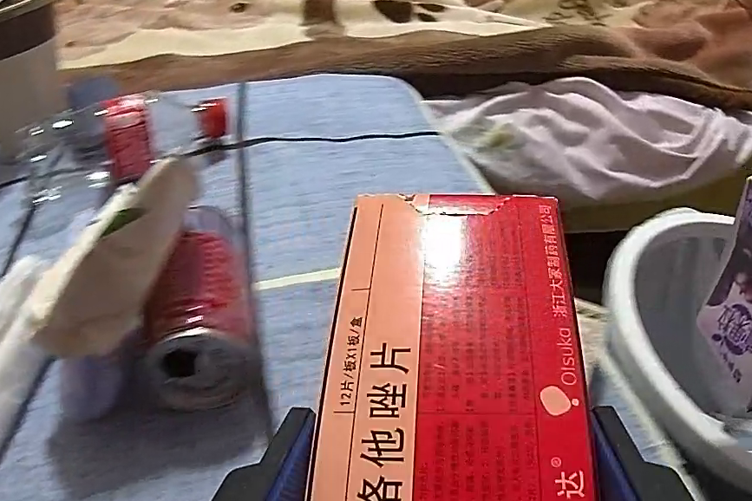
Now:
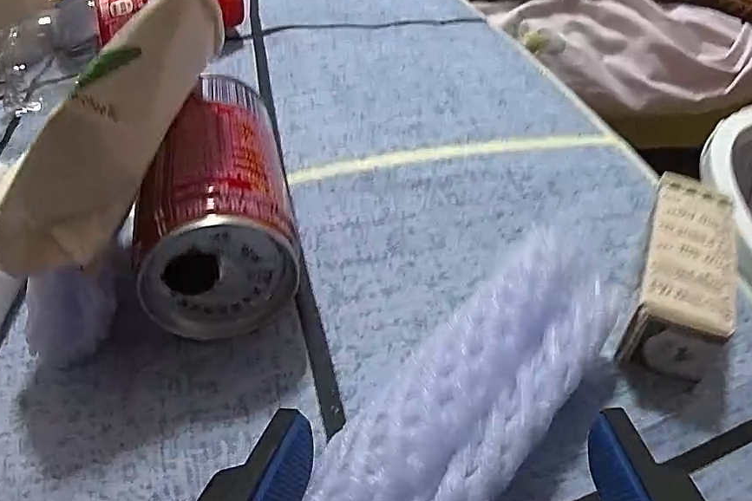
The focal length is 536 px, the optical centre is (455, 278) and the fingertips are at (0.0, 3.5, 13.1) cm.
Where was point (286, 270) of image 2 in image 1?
[248, 365]
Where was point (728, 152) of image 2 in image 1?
[632, 260]
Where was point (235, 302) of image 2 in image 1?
[210, 385]
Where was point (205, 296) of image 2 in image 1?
[189, 380]
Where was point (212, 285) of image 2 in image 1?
[194, 373]
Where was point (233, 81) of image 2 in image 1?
[215, 210]
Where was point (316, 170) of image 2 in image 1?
[279, 280]
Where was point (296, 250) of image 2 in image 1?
[255, 350]
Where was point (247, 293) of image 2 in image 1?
[219, 379]
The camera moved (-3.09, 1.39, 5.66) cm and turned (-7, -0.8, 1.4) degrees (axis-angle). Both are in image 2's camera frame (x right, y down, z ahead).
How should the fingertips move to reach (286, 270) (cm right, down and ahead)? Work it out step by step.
Same point in image 1: (248, 365)
Lens distortion: too large to triangulate
Depth ≈ 14.4 cm
Right of the camera ≈ -4.7 cm
Down from the camera ≈ -0.2 cm
Offset = (right, down, depth) − fingertips = (-4.7, -0.2, 14.4) − (0.0, 3.5, 13.1) = (-4.7, -3.7, 1.3) cm
If I closed now, would that point be between the fingertips? no
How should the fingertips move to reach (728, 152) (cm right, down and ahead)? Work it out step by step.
Same point in image 1: (632, 260)
Lens distortion: too large to triangulate
Depth ≈ 24.6 cm
Right of the camera ≈ 14.1 cm
Down from the camera ≈ -6.5 cm
Offset = (right, down, depth) − fingertips = (14.1, -6.5, 24.6) − (0.0, 3.5, 13.1) = (14.1, -10.0, 11.5) cm
If I closed now, would that point be between the fingertips? no
